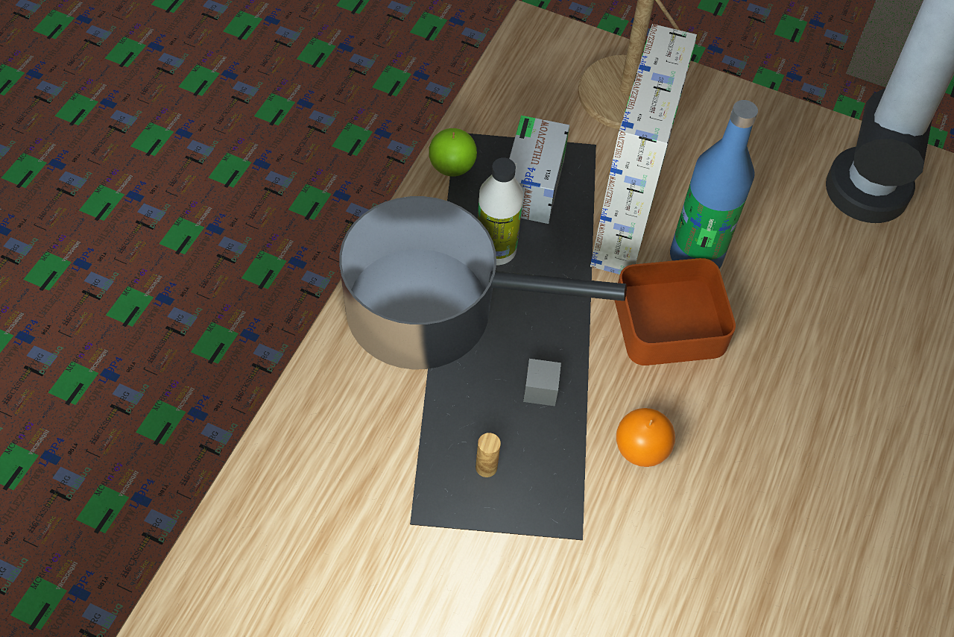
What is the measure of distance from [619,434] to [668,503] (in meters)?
0.105

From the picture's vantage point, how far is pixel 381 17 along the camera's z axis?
9.404 feet

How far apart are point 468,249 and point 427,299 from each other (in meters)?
0.087

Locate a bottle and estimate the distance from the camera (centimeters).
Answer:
[717, 192], 156.0 centimeters

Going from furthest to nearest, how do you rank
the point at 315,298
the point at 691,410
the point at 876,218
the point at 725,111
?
the point at 315,298 > the point at 725,111 > the point at 876,218 > the point at 691,410

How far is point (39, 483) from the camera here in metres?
2.204

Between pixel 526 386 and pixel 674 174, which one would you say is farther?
pixel 674 174

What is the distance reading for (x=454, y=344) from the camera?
1582mm

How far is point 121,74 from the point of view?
2.736 meters

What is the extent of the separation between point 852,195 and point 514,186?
0.515 meters

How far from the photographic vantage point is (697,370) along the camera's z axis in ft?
5.359

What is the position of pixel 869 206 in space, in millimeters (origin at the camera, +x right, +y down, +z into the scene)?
(558, -158, 1751)

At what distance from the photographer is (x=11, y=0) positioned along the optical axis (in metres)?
2.843

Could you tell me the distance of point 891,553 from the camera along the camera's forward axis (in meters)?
1.505

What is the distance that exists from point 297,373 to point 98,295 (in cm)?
97.1

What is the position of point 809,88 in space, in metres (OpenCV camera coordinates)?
(0.756, -0.524, 2.805)

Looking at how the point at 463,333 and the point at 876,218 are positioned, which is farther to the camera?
the point at 876,218

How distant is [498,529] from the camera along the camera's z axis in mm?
1498
